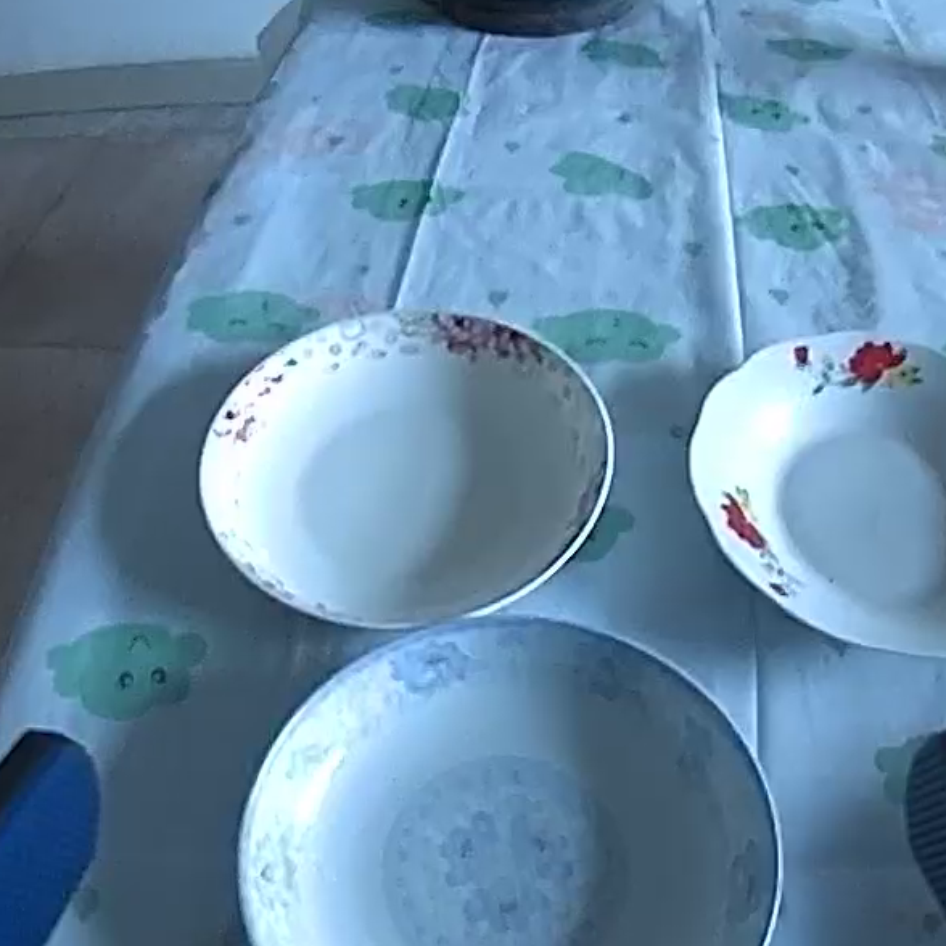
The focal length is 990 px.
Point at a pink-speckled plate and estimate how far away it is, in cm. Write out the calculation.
Location: (407, 464)
Opposite edges: (198, 491), (613, 450)
Size in pixels = √((613 - 198)² + (491 - 450)²) = 417 px
Actual size ≈ 17.6 cm
Distance = focal length · actual size / size in pixels = 990 · 17.6 / 417 = 41.8 cm
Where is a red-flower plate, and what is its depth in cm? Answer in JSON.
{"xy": [882, 496], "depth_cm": 42.2}
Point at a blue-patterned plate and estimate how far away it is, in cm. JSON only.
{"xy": [512, 858], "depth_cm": 32.0}
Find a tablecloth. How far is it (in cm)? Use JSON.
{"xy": [850, 198], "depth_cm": 57.5}
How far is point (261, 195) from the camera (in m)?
0.58
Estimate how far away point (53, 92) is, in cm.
225.3
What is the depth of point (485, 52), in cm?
70.6
